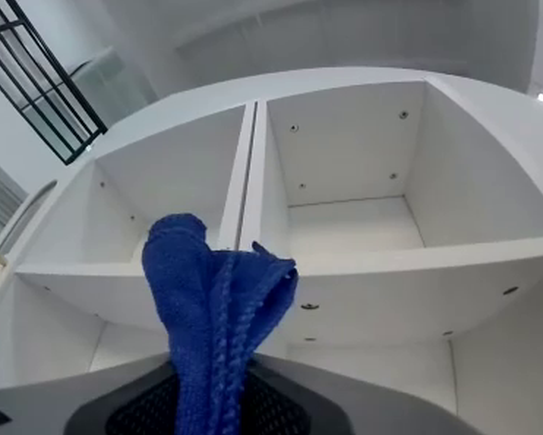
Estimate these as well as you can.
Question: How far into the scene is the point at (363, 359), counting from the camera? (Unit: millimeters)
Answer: 294

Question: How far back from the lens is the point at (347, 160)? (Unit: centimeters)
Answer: 42.0

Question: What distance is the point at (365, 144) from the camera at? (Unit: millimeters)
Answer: 393

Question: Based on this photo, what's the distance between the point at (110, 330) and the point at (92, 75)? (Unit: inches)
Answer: 144.5

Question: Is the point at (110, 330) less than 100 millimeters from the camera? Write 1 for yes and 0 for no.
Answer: 0

